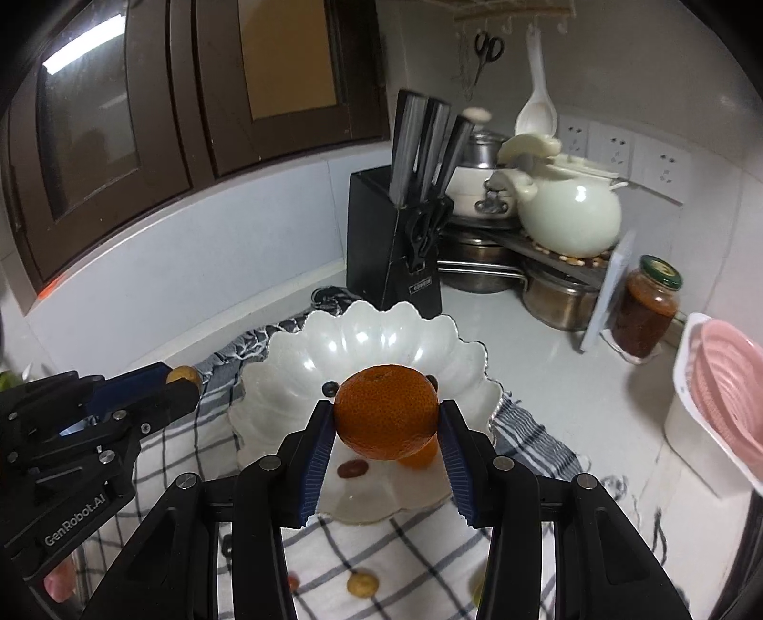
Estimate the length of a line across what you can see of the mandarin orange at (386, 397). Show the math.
True span ≈ 4.0 cm
Opposite edges: (385, 460), (387, 364)
Apparent span = √((387 - 385)² + (460 - 364)²) = 96 px
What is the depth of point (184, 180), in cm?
34.3
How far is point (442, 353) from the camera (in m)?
0.356
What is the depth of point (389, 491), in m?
0.250
